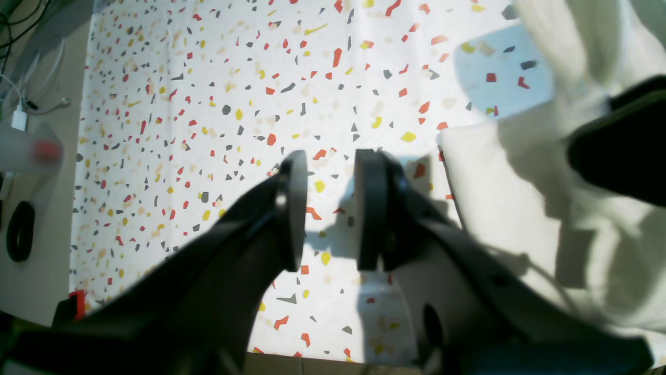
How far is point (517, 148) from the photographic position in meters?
0.207

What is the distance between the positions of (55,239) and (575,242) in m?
0.687

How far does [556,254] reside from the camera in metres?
0.192

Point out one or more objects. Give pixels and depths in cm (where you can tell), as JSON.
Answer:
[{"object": "black ring", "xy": [19, 229]}, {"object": "shirt", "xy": [521, 209], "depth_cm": 20.2}]

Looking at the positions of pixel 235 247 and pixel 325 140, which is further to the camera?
pixel 325 140

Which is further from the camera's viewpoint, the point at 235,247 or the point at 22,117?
the point at 22,117

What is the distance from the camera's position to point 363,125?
0.267 metres

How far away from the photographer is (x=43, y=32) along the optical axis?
1.831 feet

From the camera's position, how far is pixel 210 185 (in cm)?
33.6

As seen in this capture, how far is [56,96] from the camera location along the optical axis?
0.506 meters

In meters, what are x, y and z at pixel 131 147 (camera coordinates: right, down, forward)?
(-0.299, -0.062, 0.406)

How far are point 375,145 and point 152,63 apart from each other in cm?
36.7

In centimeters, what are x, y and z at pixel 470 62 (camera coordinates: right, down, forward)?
(10.9, -10.6, 23.4)

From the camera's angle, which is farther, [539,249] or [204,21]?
[204,21]

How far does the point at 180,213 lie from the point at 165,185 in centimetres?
4.7

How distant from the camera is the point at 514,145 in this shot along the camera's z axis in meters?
0.208

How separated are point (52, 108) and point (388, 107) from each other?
62.3 centimetres

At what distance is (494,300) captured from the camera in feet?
0.179
